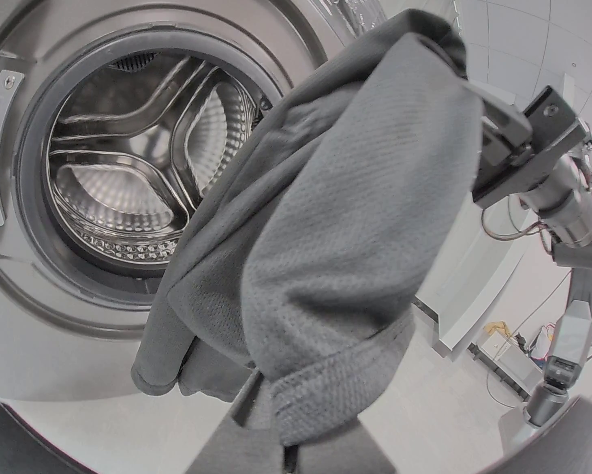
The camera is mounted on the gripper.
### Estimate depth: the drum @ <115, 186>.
13.8 in

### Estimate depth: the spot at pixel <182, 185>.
17.9 in

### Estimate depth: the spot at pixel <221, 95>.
16.3 in

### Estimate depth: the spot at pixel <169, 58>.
11.7 in

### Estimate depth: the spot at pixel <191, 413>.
13.9 in

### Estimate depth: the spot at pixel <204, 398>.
15.9 in

